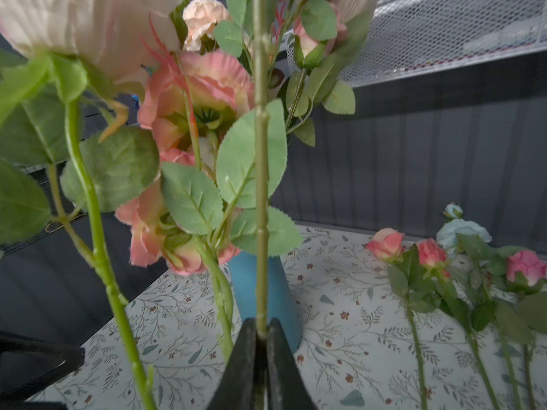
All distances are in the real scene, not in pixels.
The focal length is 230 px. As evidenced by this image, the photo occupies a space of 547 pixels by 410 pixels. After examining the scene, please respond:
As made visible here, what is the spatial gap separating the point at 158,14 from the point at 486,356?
20.14 inches

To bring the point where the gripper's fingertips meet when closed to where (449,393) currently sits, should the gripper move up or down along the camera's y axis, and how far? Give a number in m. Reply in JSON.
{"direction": "down", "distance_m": 0.182}

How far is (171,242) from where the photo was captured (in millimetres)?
142

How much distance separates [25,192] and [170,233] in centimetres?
6.6

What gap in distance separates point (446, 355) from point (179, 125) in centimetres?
45.5

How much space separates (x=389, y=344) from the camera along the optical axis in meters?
0.381

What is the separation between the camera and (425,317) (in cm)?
40.7

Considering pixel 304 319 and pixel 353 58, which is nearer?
pixel 353 58

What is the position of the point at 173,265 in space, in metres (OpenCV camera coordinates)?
(-0.065, 0.037, 0.147)

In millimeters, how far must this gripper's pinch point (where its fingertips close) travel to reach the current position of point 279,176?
66

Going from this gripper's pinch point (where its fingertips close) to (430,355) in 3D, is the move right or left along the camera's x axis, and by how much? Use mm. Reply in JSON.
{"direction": "right", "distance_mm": 238}

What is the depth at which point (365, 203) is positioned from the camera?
0.627 metres

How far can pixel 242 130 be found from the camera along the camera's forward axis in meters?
0.119

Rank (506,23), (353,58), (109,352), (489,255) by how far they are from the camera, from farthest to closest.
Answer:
(109,352) > (489,255) > (506,23) > (353,58)

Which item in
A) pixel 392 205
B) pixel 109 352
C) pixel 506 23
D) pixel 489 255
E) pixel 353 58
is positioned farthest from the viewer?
pixel 392 205

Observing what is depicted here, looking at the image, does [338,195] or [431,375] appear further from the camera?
[338,195]

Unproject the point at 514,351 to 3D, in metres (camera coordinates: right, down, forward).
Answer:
(0.335, 0.191, 0.343)

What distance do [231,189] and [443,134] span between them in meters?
0.510

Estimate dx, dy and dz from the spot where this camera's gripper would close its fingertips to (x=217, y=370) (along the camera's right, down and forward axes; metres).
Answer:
(-0.092, 0.220, 0.305)

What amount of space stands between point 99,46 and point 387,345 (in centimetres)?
47.2

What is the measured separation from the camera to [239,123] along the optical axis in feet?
0.389

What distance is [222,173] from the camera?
12.7 centimetres

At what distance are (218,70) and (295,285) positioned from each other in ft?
1.539

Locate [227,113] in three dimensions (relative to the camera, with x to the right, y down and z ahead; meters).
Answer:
(-0.028, -0.051, 0.136)

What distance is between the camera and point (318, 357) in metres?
0.386

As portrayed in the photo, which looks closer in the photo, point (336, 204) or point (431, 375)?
point (431, 375)

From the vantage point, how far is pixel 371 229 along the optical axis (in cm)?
65.5
